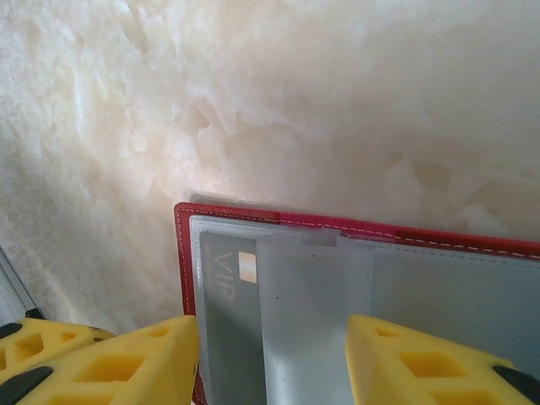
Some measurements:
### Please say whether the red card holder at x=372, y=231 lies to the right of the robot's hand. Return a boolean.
True

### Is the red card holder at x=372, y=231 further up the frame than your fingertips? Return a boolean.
True.

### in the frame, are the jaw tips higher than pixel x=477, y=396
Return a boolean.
True.

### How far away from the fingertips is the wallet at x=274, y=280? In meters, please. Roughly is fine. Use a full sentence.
The wallet at x=274, y=280 lies roughly 0.02m from the fingertips.

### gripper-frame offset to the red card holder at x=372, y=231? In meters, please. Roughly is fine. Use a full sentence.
The gripper should go 0.03m to the right, 0.02m up and 0.02m forward.

